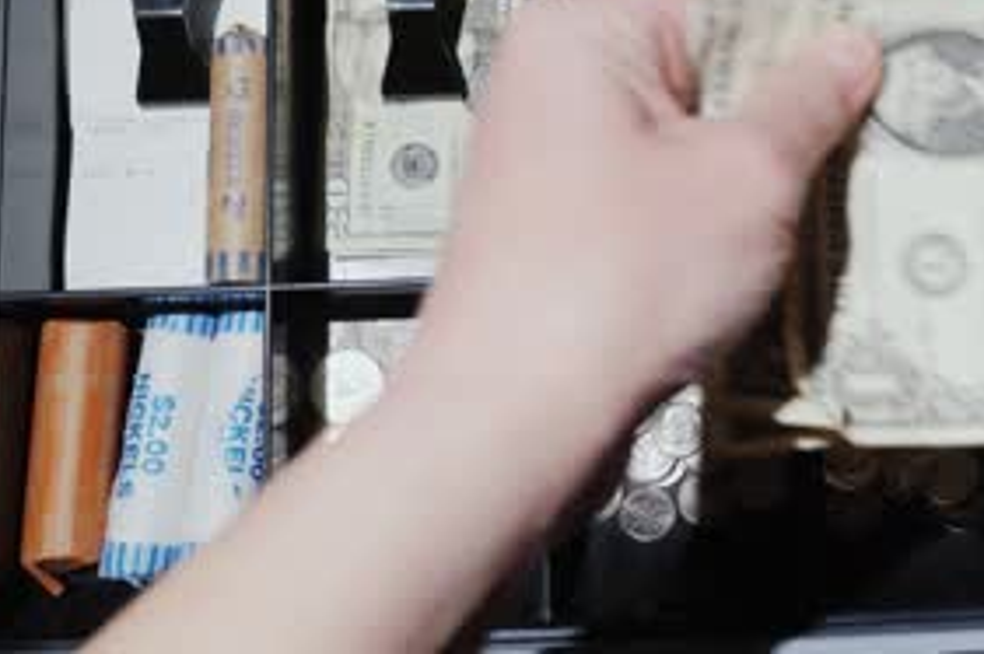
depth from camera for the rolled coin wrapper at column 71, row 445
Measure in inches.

Roughly 27.2 inches

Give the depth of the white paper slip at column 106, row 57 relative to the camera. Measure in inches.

Roughly 28.6 inches

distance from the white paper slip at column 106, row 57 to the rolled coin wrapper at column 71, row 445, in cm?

Roughly 12.2 centimeters

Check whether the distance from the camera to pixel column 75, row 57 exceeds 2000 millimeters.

No

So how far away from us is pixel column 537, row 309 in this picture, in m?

Roughly 0.510 meters

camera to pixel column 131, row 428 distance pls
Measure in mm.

Roughly 699 millimeters

